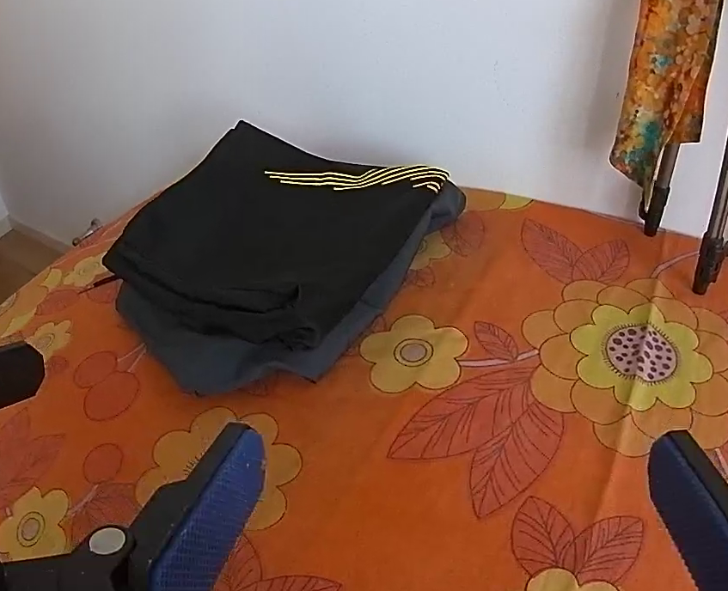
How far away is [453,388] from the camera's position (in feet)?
1.110

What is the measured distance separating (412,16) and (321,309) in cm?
31.5

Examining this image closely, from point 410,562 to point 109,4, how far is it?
84.3 cm

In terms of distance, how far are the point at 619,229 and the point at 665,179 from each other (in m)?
0.070

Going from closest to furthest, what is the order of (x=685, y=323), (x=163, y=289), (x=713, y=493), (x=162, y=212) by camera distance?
(x=713, y=493)
(x=685, y=323)
(x=163, y=289)
(x=162, y=212)

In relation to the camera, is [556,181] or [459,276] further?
[556,181]

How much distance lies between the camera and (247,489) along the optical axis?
0.360 feet

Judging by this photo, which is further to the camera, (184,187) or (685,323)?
(184,187)

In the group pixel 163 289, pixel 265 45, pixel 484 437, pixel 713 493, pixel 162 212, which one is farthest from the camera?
pixel 265 45

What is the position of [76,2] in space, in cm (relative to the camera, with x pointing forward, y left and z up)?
(71.2, 51.7, 48.7)

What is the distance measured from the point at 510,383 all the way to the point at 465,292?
0.098 metres

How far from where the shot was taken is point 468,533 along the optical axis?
255 mm

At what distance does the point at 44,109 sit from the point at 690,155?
116.0 cm

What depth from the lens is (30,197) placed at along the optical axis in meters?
1.225

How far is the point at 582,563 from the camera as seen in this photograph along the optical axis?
0.752 feet

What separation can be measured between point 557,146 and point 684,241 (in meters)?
0.154

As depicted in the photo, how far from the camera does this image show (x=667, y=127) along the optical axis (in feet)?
1.161

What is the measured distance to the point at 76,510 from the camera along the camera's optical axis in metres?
0.279

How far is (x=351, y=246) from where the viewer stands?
0.424 m

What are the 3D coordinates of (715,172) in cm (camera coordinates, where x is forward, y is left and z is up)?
(39.2, -31.2, 11.3)

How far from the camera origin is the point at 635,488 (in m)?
0.258

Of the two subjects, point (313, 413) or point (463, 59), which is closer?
point (313, 413)

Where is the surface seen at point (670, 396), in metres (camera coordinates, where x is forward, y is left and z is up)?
(0.301, -0.198, -0.068)
